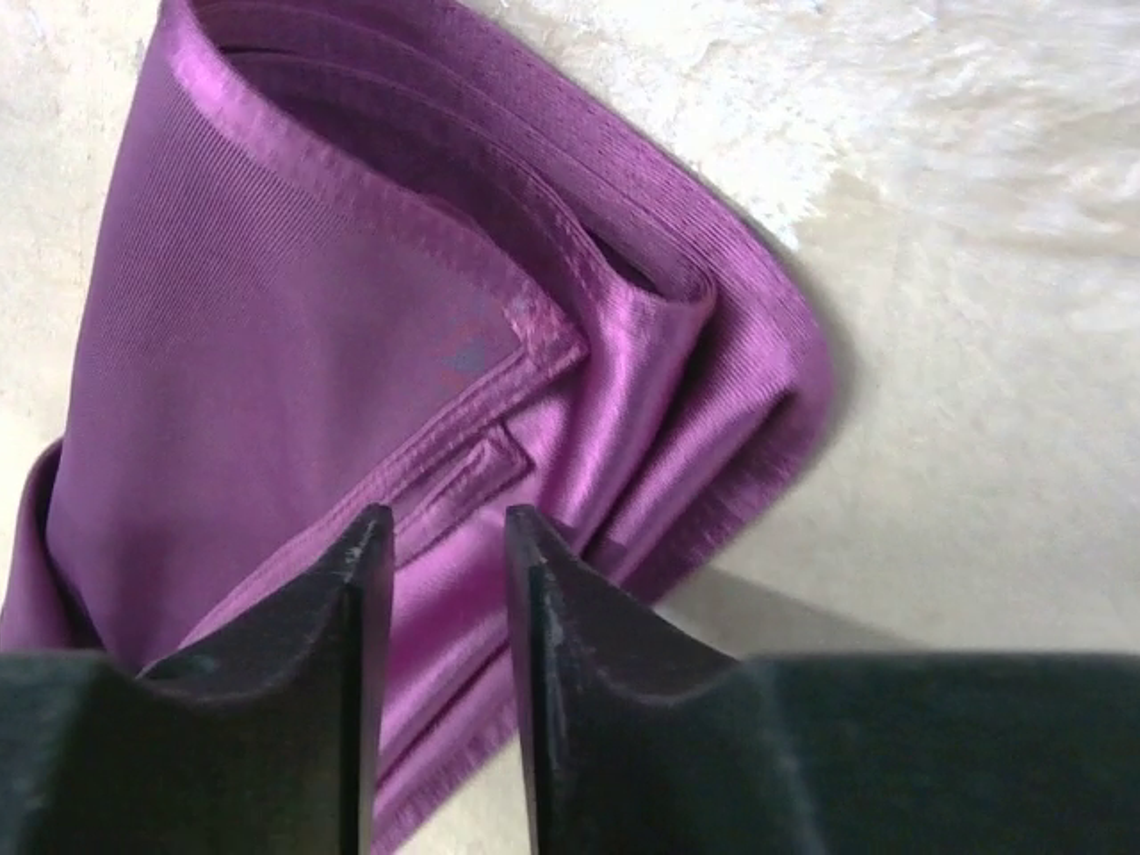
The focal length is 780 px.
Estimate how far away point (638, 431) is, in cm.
12.9
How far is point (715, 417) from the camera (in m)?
0.124
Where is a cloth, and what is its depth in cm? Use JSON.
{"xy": [439, 316], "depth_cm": 14.5}
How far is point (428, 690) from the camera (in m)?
0.167
